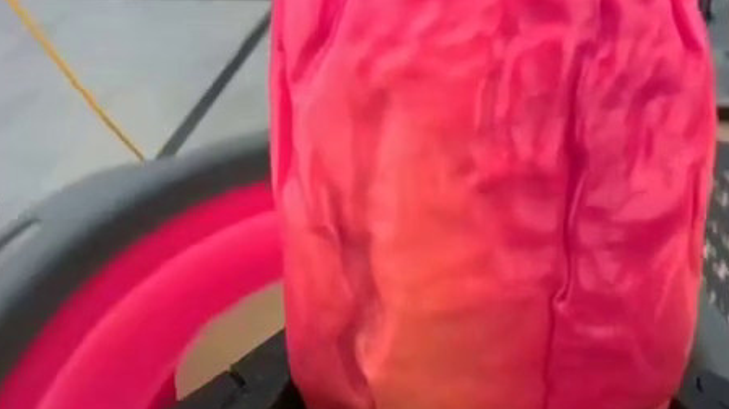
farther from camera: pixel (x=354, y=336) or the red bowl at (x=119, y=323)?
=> The red bowl at (x=119, y=323)
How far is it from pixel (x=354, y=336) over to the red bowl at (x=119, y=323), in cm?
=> 13.6 centimetres
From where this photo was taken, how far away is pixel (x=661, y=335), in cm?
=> 5.8 centimetres
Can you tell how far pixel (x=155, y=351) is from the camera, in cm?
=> 17.7 centimetres
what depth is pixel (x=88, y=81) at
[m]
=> 2.403 metres
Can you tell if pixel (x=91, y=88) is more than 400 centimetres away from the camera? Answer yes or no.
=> No
